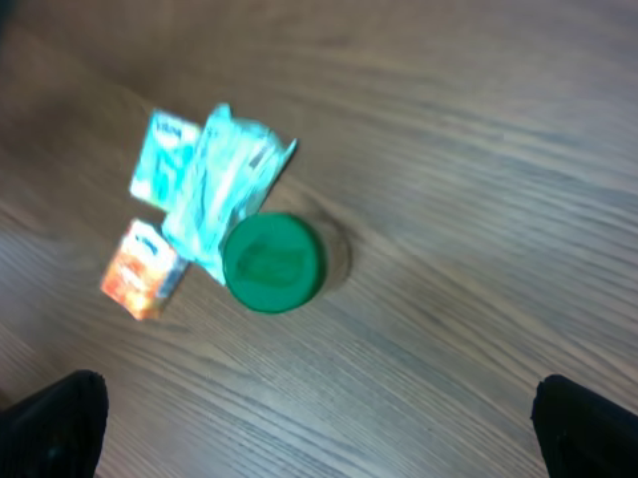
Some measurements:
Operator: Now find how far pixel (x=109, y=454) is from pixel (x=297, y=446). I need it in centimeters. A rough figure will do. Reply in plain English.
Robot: Roughly 20 centimetres.
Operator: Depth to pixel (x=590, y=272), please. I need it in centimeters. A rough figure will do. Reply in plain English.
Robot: I'd estimate 29 centimetres.
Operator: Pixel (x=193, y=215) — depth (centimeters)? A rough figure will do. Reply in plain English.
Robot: 35 centimetres from the camera.
